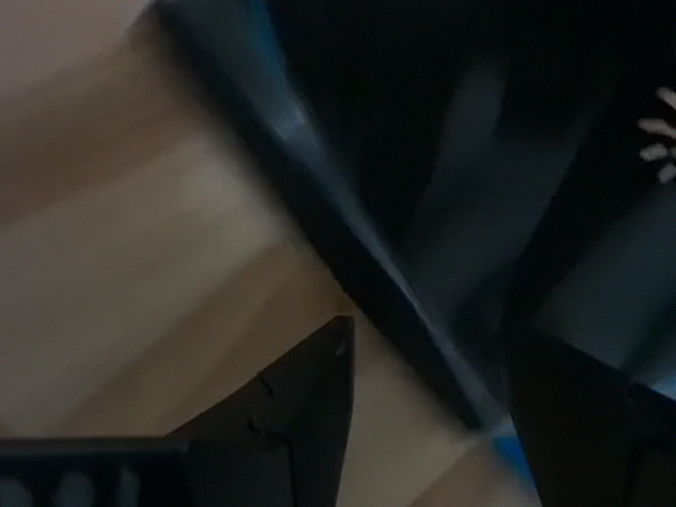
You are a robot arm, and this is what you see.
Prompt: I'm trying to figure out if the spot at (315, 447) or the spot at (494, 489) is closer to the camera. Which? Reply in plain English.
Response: Should be the spot at (315, 447).

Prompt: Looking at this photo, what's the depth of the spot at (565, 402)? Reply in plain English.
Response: Estimated at 72 mm.

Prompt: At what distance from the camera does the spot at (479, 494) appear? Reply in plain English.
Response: Approximately 143 mm.

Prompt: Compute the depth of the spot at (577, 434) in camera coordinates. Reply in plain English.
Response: Estimated at 69 mm.

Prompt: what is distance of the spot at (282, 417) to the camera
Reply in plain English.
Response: Depth: 63 mm.

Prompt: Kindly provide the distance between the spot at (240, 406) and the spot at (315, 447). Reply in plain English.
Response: They're about 13 mm apart.

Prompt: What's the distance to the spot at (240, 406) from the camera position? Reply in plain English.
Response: Depth: 67 mm.

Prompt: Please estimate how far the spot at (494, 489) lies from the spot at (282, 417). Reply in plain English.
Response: 110 mm or so.

